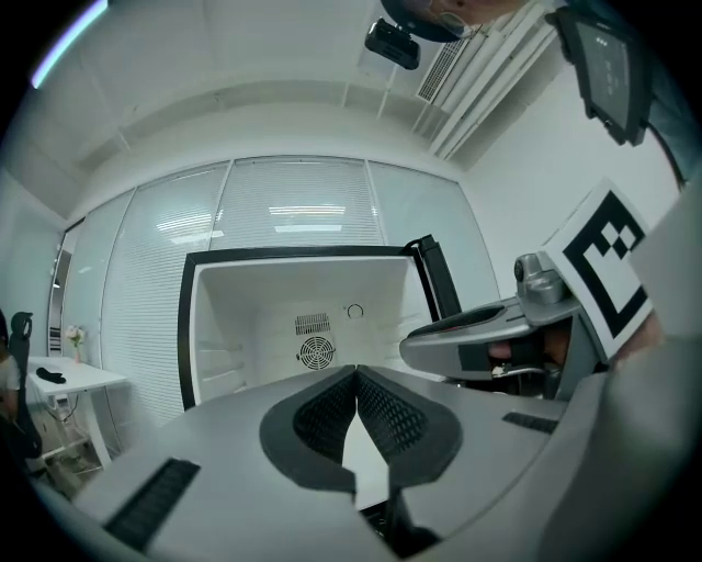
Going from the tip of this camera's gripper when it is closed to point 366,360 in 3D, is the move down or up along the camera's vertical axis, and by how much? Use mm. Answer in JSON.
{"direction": "down", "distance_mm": 158}

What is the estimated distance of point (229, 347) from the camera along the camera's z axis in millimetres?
259

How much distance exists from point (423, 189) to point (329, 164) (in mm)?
840

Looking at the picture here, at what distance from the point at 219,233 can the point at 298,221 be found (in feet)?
1.636

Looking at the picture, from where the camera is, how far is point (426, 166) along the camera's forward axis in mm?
1406

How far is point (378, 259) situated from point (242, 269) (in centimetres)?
22.4

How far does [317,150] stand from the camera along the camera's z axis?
114.7 cm

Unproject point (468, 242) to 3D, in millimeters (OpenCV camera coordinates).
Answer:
(1024, -350, 1267)

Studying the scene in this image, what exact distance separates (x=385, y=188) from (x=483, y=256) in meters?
1.065

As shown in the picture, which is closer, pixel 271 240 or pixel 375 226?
pixel 271 240

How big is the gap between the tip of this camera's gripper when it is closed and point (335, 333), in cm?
32.6

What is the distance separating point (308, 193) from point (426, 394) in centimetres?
120.8

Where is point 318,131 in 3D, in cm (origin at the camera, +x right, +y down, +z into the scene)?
(-32.4, -142.6, 122.8)

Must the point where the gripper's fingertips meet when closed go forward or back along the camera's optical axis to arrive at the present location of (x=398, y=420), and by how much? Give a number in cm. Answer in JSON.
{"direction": "back", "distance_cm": 4.8}

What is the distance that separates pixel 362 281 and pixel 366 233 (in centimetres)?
74.8

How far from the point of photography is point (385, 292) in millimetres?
388

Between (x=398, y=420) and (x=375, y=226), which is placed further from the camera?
(x=375, y=226)

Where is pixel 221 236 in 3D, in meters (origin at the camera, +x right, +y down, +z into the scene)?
(-0.791, -0.271, 0.821)

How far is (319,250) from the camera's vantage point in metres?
0.260

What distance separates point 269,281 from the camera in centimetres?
27.2

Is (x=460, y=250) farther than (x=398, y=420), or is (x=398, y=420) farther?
(x=460, y=250)

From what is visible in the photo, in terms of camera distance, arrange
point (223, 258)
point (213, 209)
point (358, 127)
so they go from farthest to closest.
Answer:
1. point (358, 127)
2. point (213, 209)
3. point (223, 258)

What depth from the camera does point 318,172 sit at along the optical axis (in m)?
1.094

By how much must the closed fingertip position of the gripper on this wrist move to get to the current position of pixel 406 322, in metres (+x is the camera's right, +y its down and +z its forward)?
(0.103, 0.031, 0.219)

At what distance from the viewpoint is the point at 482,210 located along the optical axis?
4.772 feet

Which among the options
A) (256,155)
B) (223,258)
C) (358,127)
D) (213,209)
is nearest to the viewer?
(223,258)

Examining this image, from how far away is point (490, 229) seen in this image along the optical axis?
54.92 inches
